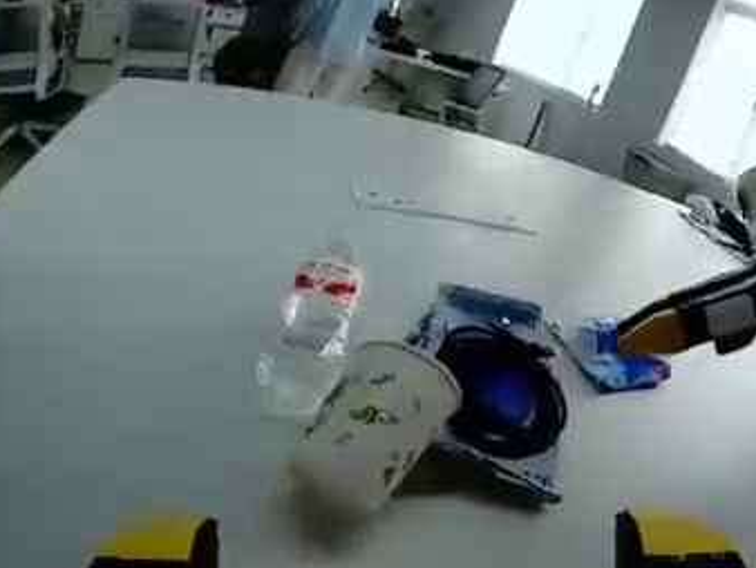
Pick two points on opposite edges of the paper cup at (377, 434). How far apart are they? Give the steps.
Real size ≈ 5.4 cm
Endpoints: (328, 396), (413, 461)
Apparent size = √((413 − 328)² + (461 − 396)²) = 107 px
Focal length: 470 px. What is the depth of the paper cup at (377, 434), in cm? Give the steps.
Distance = focal length × real size / apparent size = 470 × 5.4 / 107 = 23.7 cm
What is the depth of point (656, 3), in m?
2.657
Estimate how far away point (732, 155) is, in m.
2.274
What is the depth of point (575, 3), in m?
3.454
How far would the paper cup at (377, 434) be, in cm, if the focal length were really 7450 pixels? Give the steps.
Distance = focal length × real size / apparent size = 7450 × 5.4 / 107 = 376.0 cm
